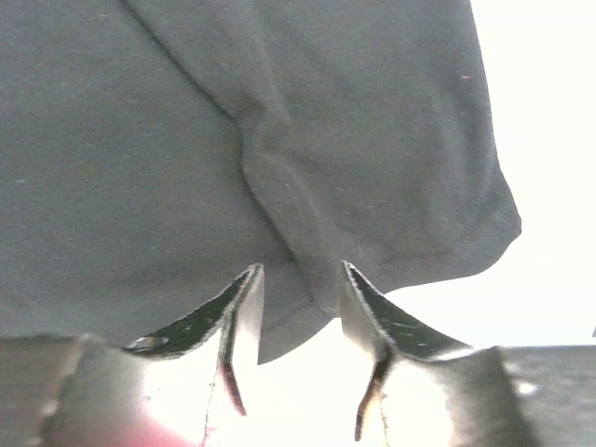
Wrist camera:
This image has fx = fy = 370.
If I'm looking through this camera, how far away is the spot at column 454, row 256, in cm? About 18 cm.
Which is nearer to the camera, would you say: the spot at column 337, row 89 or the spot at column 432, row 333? It's the spot at column 432, row 333.
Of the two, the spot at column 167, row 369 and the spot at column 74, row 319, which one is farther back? That's the spot at column 74, row 319.
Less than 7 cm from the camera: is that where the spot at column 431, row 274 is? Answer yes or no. no
